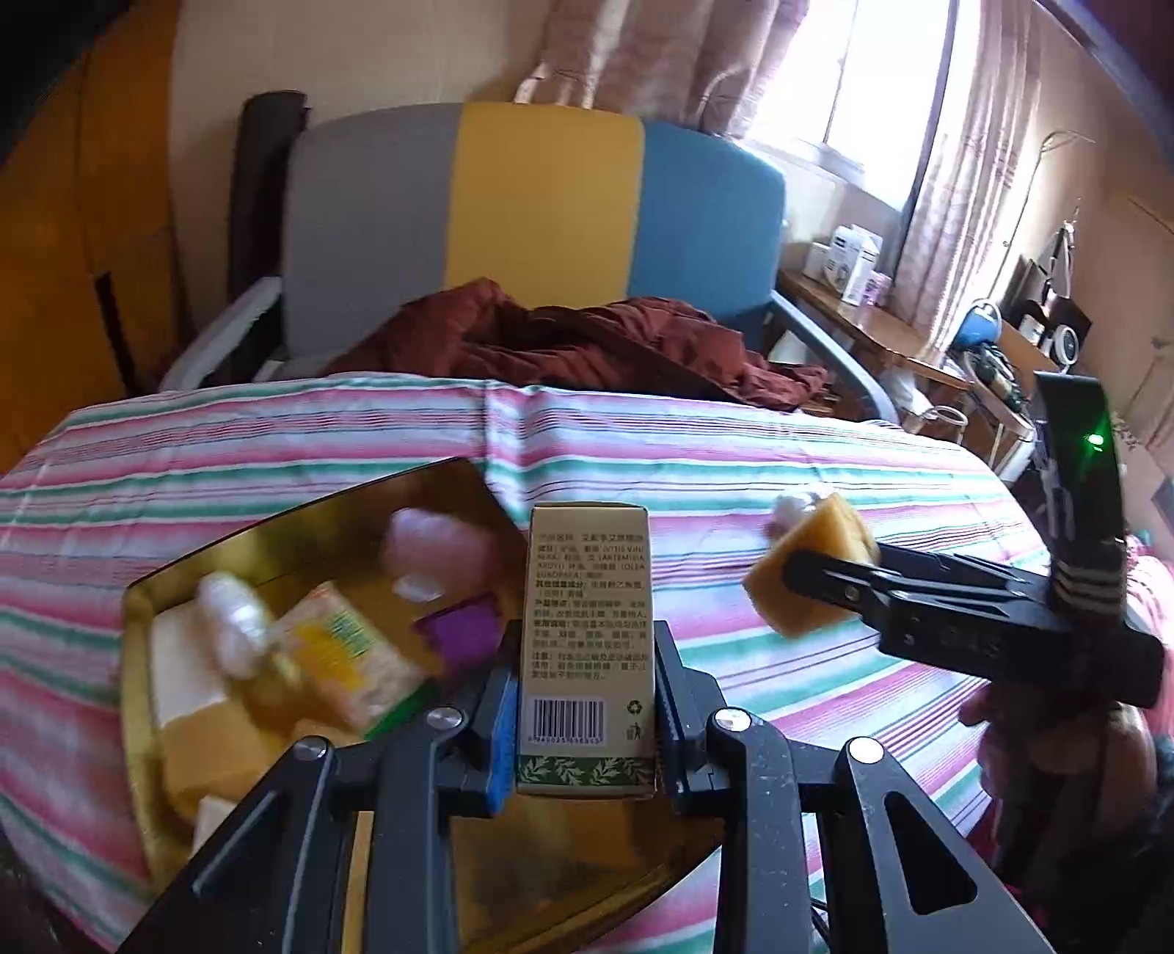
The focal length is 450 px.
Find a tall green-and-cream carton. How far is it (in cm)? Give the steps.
Location: (585, 646)
Opposite edges: (521, 648), (654, 654)
Apparent size = sqrt((654 - 521)^2 + (654 - 648)^2) = 133 px
Actual size: about 2.9 cm
Distance from the camera = focal length * actual size / apparent size = 450 * 2.9 / 133 = 9.8 cm
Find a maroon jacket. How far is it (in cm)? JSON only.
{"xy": [587, 344], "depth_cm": 55.5}
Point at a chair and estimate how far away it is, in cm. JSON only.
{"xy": [543, 219], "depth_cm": 76.3}
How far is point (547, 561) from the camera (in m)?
0.107
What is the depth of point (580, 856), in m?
0.187
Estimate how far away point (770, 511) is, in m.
0.398
